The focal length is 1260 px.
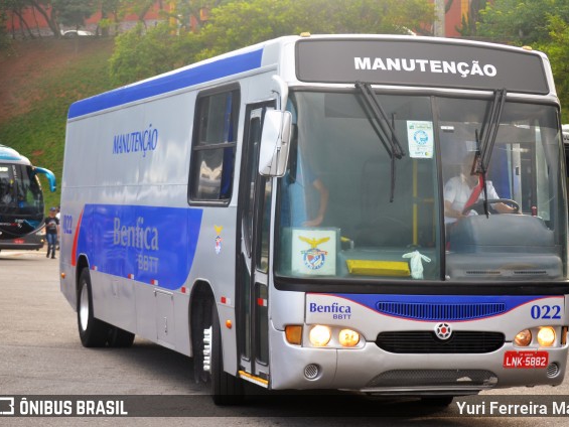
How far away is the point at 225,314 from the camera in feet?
33.4

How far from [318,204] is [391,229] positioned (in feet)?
1.78

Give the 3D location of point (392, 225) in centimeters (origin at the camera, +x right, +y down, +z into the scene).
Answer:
(77, 8, 896)

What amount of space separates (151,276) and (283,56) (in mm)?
3881

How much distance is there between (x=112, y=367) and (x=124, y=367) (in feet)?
0.44

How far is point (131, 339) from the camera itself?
15.5 metres

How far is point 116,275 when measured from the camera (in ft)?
45.7

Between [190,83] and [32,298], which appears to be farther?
[32,298]

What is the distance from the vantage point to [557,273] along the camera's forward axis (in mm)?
9332

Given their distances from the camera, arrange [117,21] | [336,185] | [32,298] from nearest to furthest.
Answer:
[336,185]
[32,298]
[117,21]

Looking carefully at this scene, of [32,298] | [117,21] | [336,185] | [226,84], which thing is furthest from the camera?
[117,21]

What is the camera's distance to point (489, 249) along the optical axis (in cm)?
913

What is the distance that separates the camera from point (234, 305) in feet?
32.6

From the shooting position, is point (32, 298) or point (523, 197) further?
point (32, 298)

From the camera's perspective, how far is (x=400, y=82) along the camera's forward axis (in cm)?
921

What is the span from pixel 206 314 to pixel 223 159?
4.46 ft

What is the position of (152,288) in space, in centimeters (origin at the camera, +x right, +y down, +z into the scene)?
(-130, 74, 1246)

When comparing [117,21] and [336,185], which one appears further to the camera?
[117,21]

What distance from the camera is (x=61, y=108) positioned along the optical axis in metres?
76.6

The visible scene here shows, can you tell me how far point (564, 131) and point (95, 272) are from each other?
27.3 feet

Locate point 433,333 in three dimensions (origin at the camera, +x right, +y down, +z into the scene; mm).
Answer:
(1053, 851, 8896)

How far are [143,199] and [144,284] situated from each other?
879 millimetres

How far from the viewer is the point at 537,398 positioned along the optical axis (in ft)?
37.9
